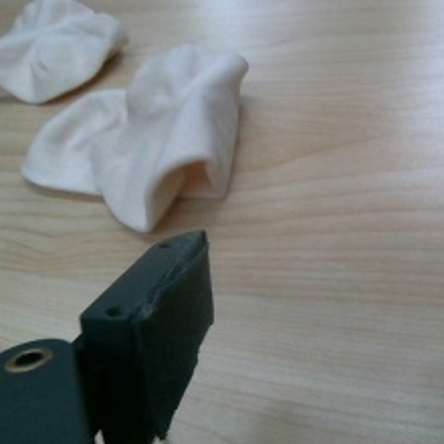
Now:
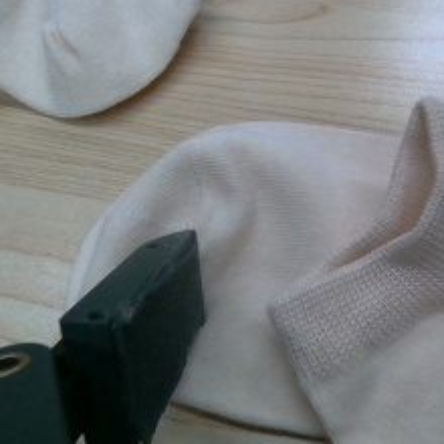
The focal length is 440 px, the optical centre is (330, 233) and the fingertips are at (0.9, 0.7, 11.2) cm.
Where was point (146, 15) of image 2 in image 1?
[84, 51]
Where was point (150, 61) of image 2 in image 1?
[84, 72]
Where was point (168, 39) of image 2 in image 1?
[95, 61]
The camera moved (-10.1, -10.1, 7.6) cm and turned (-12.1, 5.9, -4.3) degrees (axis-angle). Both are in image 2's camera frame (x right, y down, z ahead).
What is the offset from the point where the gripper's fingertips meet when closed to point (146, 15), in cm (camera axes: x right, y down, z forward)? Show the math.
Same point in image 1: (84, 51)
Lens distortion: small
Without the rotation = (84, 51) rotated by (12.1, -5.9, 4.3) degrees = (3, -114)
Shift in x = 3 − 146 = -143 px
Pixels from centre = 3 − 330 = -327 px
Depth = (focal length × move right − pixels from centre × move ahead) / shift = (440 × (-10.1) − (-327) × 7.6) / (-143) = (-4444 − (-2485.2)) / (-143) = -1958.8 / (-143) = 13.7 cm
Right of the camera = (x − centre x) × depth / focal length = (146 − 330) × 13.7 / 440 = -5.7 cm
Down from the camera = (y − centre y) × depth / focal length = (15 − 233) × 13.7 / 440 = -6.8 cm
From the fingertips = (right, down, depth) − fingertips = (-5.7, -6.8, 13.7) − (0.9, 0.7, 11.2) = (-6.6, -7.5, 2.5) cm
Between the fingers? no
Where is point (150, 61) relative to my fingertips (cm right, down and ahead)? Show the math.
Same point in image 1: (84, 72)
Lens distortion: small
Without the rotation = (84, 72) rotated by (12.1, -5.9, 4.3) degrees = (5, -85)
Shift in y = -85 − 61 = -146 px
Pixels from centre = -85 − 233 = -318 px
Depth = (focal length × move down − pixels from centre × move ahead) / shift = (440 × (-10.1) − (-318) × 7.6) / (-146) = (-4444 − (-2416.8)) / (-146) = -2027.2 / (-146) = 13.9 cm
Right of the camera = (x − centre x) × depth / focal length = (150 − 330) × 13.9 / 440 = -5.7 cm
Down from the camera = (y − centre y) × depth / focal length = (61 − 233) × 13.9 / 440 = -5.4 cm
From the fingertips = (right, down, depth) − fingertips = (-5.7, -5.4, 13.9) − (0.9, 0.7, 11.2) = (-6.6, -6.1, 2.7) cm
Between the fingers? no
